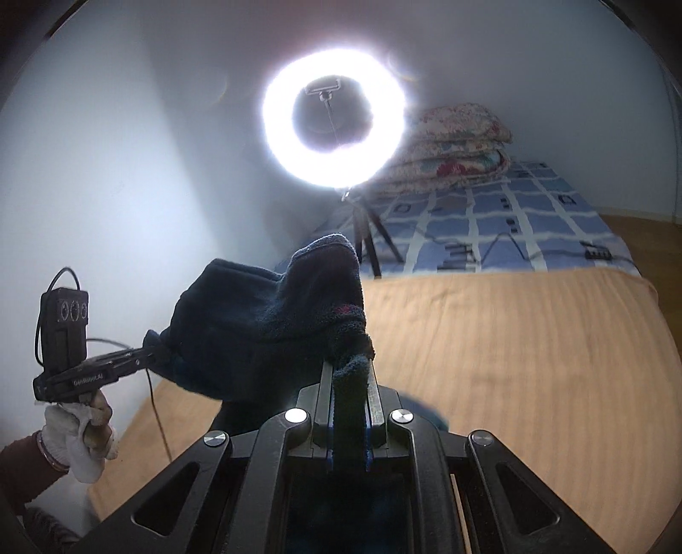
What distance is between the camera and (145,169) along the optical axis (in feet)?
1.49

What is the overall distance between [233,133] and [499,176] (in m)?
0.94

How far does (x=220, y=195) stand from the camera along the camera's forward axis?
64.3cm

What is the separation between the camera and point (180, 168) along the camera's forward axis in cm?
53.2

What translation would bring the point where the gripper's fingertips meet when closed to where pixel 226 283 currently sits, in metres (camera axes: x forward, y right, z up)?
(0.082, -0.096, 0.049)

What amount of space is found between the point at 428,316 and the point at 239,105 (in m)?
0.82

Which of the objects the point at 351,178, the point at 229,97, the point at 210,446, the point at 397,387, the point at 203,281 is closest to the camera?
the point at 210,446

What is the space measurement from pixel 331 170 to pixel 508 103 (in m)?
1.22

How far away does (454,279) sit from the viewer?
0.45 metres

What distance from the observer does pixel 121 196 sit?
1.355 ft

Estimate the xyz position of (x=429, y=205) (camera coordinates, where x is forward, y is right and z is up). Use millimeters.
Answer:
(796, 300, 303)

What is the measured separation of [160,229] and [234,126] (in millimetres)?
396

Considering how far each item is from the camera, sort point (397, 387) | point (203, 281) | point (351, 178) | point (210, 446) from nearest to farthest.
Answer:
1. point (210, 446)
2. point (203, 281)
3. point (397, 387)
4. point (351, 178)

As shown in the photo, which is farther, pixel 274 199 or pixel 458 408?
pixel 274 199

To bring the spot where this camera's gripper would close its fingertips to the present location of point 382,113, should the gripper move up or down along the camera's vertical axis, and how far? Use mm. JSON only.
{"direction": "up", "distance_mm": 349}

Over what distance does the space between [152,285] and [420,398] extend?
58.8 centimetres

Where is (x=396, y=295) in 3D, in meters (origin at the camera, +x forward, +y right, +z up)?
(0.474, 0.106, 0.004)

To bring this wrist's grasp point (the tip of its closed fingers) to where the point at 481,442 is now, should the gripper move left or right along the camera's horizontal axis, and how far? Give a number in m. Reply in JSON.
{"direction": "right", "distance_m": 0.039}

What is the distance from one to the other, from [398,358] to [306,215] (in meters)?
0.71

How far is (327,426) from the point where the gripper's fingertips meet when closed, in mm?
56

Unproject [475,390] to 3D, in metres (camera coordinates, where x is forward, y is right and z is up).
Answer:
(0.272, 0.164, -0.112)

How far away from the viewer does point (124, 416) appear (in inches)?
15.46

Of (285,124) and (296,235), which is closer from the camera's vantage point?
(285,124)

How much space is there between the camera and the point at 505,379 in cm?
26.5

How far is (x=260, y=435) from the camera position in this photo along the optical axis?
6.7 cm

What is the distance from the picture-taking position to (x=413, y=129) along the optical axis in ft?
2.58
